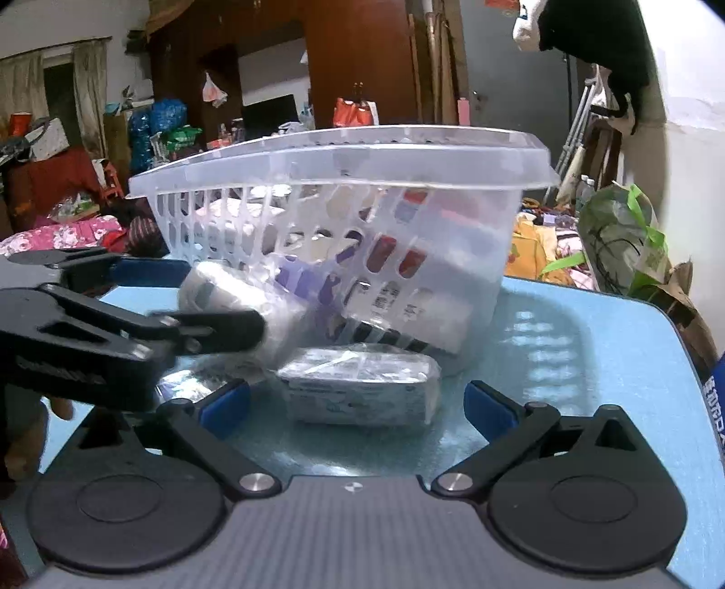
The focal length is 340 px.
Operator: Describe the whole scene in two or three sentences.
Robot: A black gripper reaches over a light blue table toward a clear-wrapped item in front of a white plastic basket filled with various things. Another black gripper-like arm comes in from the left, near a white wrapped item. Behind the table is a cluttered room with brown cupboards, bags and hanging cloth.
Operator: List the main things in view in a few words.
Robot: Basket, wrapped items, table, black grippers, cupboards, bags
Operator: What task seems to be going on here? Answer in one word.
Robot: Grasping
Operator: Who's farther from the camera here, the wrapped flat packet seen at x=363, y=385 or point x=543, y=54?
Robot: point x=543, y=54
